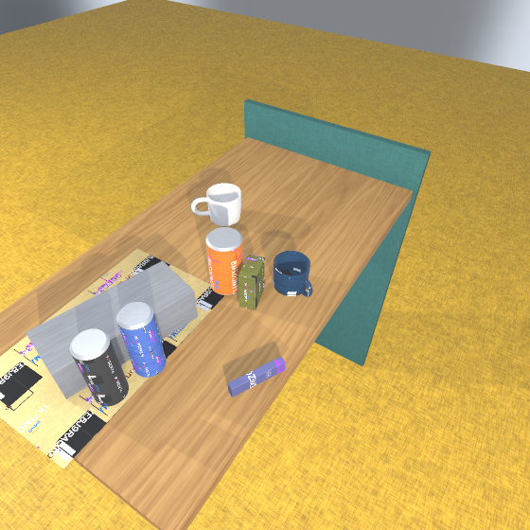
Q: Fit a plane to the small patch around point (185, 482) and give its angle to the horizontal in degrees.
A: 0
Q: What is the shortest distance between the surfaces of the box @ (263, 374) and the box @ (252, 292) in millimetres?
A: 125
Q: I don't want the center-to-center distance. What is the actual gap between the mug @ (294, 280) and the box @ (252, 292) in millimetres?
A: 19
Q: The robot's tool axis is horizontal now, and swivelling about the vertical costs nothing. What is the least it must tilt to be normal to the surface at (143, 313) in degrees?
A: 89
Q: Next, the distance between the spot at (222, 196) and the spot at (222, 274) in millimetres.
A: 291
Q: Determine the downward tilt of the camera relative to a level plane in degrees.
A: 44
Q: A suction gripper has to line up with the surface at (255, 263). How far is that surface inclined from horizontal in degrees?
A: 1
